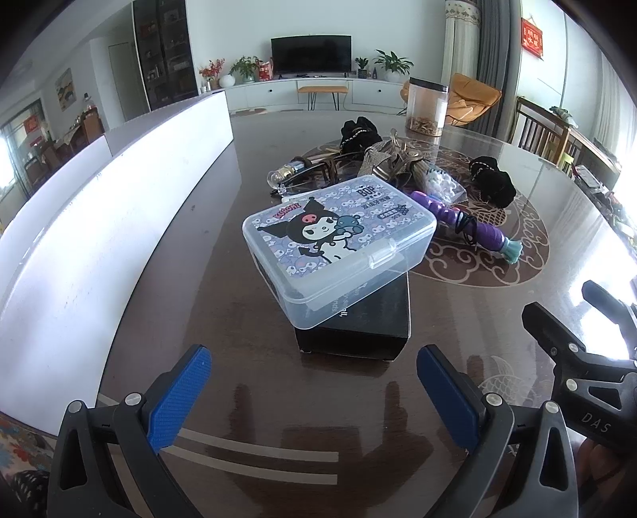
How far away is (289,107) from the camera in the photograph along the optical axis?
2488 mm

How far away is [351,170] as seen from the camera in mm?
295

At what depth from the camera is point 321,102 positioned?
7.665 ft

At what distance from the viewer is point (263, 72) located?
2231 mm

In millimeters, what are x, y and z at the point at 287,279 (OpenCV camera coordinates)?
(-10, 1, 98)

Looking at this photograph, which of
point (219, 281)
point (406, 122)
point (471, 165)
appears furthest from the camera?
point (406, 122)

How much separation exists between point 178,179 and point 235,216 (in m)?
0.096

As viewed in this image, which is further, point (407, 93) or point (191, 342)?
point (407, 93)

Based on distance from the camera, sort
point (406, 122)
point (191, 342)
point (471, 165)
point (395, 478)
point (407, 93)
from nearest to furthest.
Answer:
point (395, 478) → point (191, 342) → point (471, 165) → point (406, 122) → point (407, 93)

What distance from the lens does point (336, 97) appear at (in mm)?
2251

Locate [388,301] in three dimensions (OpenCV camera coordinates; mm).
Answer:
(40, 13, 125)

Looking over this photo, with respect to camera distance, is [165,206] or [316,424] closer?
[316,424]

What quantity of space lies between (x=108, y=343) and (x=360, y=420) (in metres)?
0.200

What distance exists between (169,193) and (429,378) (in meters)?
0.292

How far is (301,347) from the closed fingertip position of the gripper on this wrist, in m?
0.012

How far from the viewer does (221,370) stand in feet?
0.479

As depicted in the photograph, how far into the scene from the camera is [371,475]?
0.100 m

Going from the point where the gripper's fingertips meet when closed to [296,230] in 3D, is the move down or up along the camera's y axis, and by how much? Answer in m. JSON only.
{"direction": "up", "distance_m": 0.056}

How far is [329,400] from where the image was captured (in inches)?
5.22

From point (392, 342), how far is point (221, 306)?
0.126 metres

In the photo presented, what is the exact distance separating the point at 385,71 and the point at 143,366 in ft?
10.598

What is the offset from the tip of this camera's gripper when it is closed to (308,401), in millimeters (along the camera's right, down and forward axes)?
(-2, 40, 2)

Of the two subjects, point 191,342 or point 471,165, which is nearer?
point 191,342

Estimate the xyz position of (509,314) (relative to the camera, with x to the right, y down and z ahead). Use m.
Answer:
(0.167, 0.032, 0.158)

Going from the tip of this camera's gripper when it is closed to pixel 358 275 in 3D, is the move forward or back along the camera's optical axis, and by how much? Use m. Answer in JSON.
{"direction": "back", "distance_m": 0.025}

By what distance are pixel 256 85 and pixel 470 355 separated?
3325 millimetres

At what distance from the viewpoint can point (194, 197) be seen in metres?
0.279
